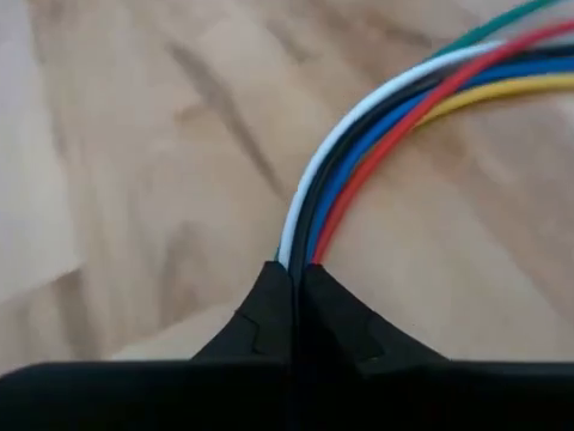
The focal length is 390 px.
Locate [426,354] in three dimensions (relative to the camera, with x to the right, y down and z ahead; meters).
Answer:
(0.022, 0.022, 0.061)

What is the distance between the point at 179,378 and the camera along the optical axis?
0.112 ft

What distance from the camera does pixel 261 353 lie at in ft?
0.197

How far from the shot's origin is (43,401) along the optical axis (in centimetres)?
3.4

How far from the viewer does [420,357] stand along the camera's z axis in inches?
2.39

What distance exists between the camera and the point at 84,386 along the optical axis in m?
0.033

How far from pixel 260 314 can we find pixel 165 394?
4.1 centimetres

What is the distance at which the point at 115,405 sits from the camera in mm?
34

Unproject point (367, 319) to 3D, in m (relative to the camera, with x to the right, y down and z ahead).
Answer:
(0.015, 0.020, 0.074)

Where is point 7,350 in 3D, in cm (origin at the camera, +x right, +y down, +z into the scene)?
(-7.0, 3.4, 9.2)

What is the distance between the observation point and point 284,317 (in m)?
0.074

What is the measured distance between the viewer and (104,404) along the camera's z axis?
3.4 cm

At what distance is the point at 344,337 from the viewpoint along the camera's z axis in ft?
0.224

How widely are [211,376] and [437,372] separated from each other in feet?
0.075
